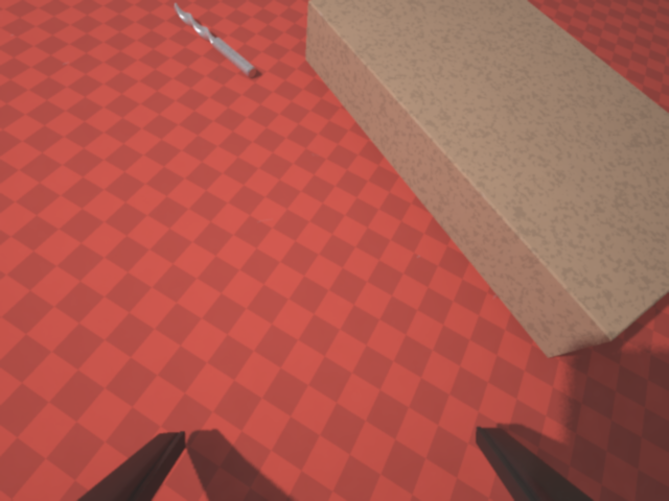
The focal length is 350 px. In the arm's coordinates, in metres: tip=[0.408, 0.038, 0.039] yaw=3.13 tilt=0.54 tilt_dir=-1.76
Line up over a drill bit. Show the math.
Drill bit: pixel (217, 44)
Where the gripper would land: (327, 435)
Error right in the picture ≈ -0.069 m
Error up in the picture ≈ 0.216 m
Picture right, in the arm's axes = (cos(yaw), sin(yaw)) = (cos(3.13), sin(3.13)) = (-1.000, 0.012)
Picture up, in the arm's axes = (-sin(yaw), cos(yaw)) = (-0.012, -1.000)
Move = error right · picture right + error up · picture up = -0.069 · (-1.000, 0.012) + 0.216 · (-0.012, -1.000) = (0.066, -0.217) m
Goal = tip + move = (0.408, 0.038) + (0.066, -0.217) = (0.474, -0.179) m
Length of the move = √(0.066² + (-0.217)²) = 0.227 m
Lined up to begin with (within 0.02 m)? 0.227 ≥ 0.02, so no
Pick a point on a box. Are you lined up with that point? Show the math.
Box: pixel (512, 152)
Where the gripper would land: (327, 435)
Error right in the picture ≈ 0.083 m
Error up in the picture ≈ 0.115 m
Picture right, in the arm's axes = (cos(yaw), sin(yaw)) = (cos(3.13), sin(3.13)) = (-1.000, 0.012)
Picture up, in the arm's axes = (-sin(yaw), cos(yaw)) = (-0.012, -1.000)
Move = error right · picture right + error up · picture up = 0.083 · (-1.000, 0.012) + 0.115 · (-0.012, -1.000) = (-0.084, -0.114) m
Goal = tip + move = (0.408, 0.038) + (-0.084, -0.114) = (0.324, -0.076) m
Length of the move = √((-0.084)² + (-0.114)²) = 0.142 m
Lined up (within 0.02 m)? 0.142 ≥ 0.02, so no
